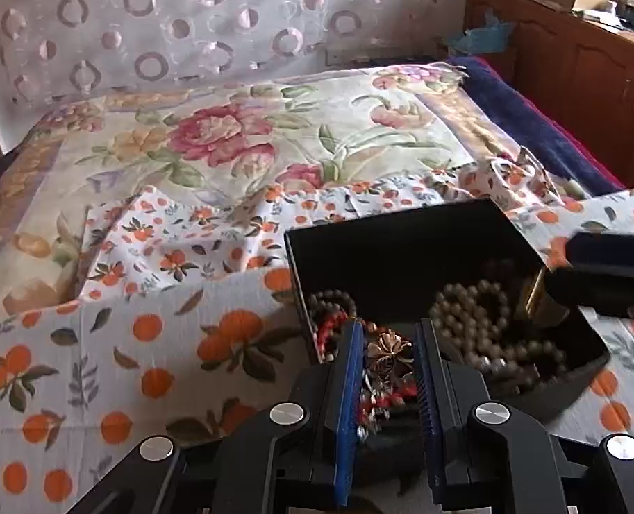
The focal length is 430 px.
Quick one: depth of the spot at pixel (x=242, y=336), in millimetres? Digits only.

252

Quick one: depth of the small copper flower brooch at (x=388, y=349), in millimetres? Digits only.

218

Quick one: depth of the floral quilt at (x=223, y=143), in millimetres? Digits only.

973

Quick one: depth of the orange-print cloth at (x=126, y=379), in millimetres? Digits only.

233

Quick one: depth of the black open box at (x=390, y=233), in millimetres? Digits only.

242

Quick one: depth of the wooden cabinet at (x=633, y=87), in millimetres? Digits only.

1077

